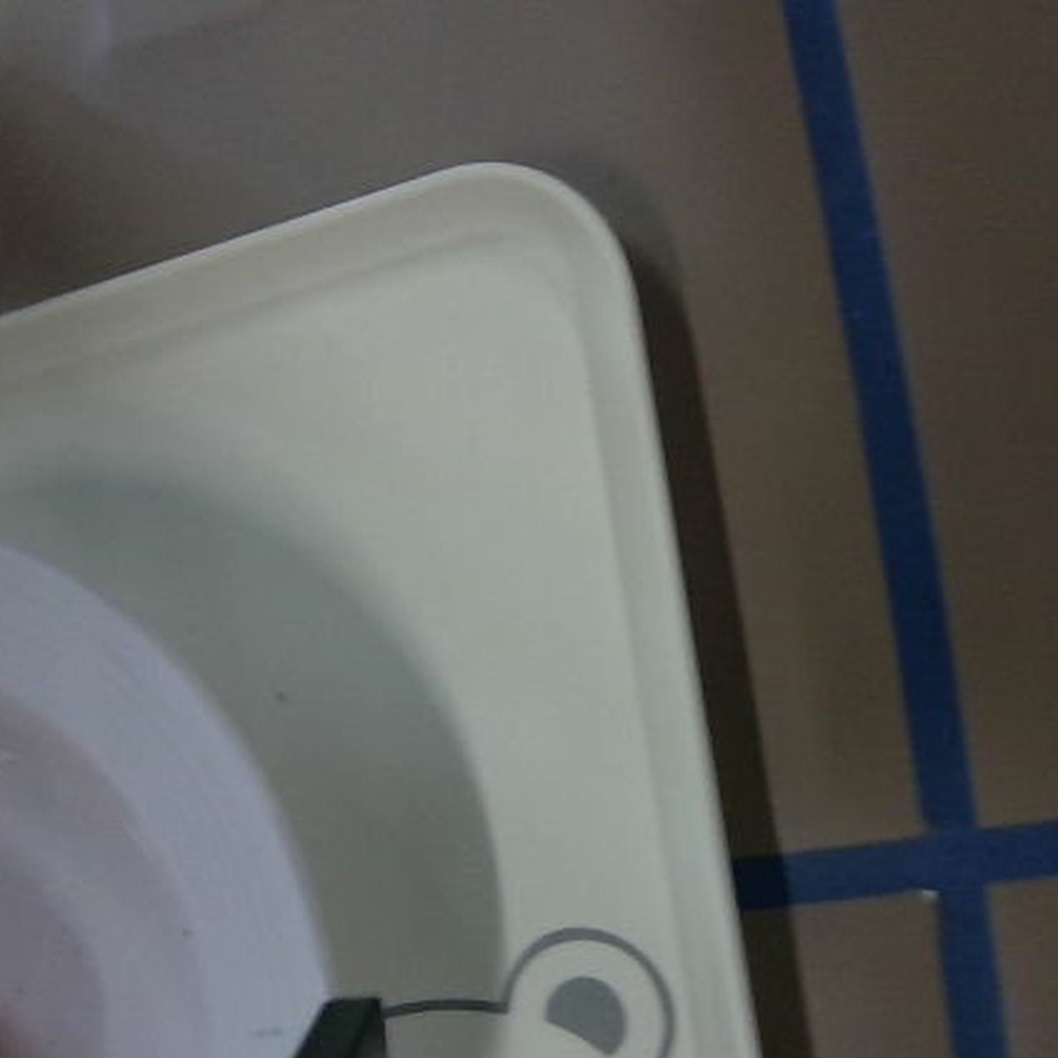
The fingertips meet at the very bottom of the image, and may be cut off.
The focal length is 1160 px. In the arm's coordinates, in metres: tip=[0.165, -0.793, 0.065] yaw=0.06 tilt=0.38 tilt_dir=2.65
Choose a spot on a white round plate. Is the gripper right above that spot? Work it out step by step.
White round plate: at (68, 856)
Going straight down, the gripper lands at: (818, 943)
Error right in the picture ~ -0.167 m
Error up in the picture ~ 0.014 m
Picture right, in the arm's axes = (cos(yaw), sin(yaw)) = (cos(0.06), sin(0.06)) = (0.998, 0.060)
Picture up, in the arm's axes = (-sin(yaw), cos(yaw)) = (-0.060, 0.998)
Move = error right * picture right + error up * picture up = -0.167 * (0.998, 0.060) + 0.014 * (-0.060, 0.998) = (-0.168, 0.004) m
Goal = tip + move = (0.165, -0.793) + (-0.168, 0.004) = (-0.003, -0.789) m
Distance to move = sqrt((-0.168)**2 + 0.004**2) = 0.168 m
Lined up (within 0.02 m)? 0.168 >= 0.02, so no
